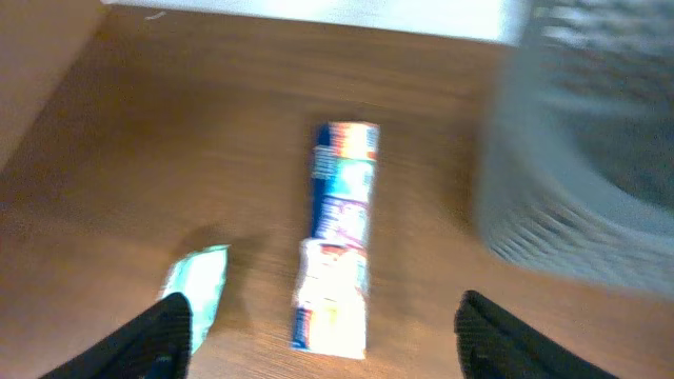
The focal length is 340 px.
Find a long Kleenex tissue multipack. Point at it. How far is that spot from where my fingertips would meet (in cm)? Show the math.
Where the fingertips would meet: pixel (334, 311), depth ≈ 9.5 cm
Long Kleenex tissue multipack: pixel (333, 279), depth ≈ 35.5 cm
Forward = object depth - fingertip depth = 35.5 - 9.5 = 26.0 cm
Right of the fingertips ≈ -0.4 cm
Down from the fingertips ≈ 5.9 cm
Distance = √(forward² + right² + down²) = √(26.0² + (-0.4)² + 5.9²) = 26.7 cm
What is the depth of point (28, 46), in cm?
54.7
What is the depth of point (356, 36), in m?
0.555
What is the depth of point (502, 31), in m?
0.509
